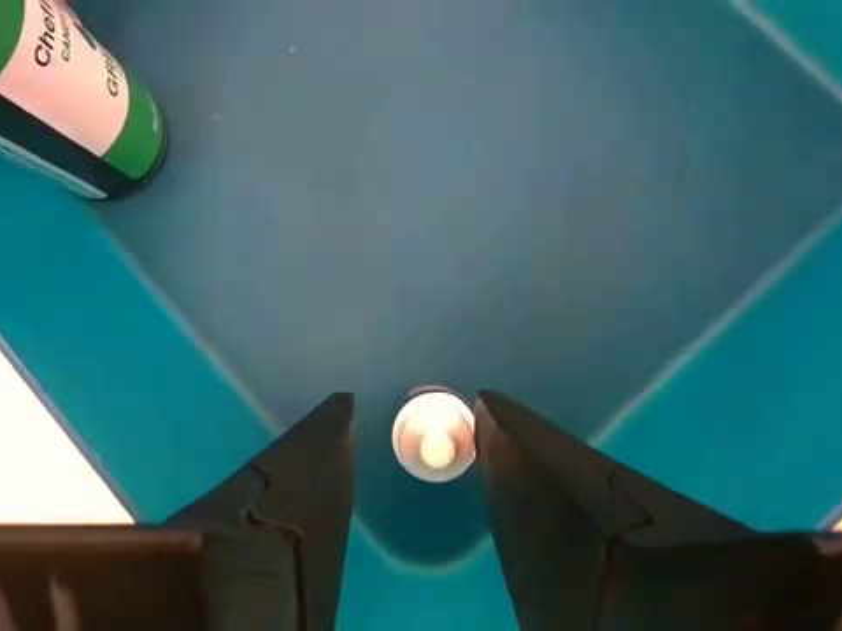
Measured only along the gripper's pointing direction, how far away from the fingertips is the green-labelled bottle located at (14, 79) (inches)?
0.6 in

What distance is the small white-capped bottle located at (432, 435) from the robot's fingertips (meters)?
0.004 m

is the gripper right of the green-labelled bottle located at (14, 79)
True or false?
true

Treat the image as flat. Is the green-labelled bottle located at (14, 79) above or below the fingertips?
above

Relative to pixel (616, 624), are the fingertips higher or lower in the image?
higher

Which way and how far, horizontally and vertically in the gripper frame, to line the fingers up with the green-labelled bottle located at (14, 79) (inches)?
left: 2.9 in, then up: 2.4 in

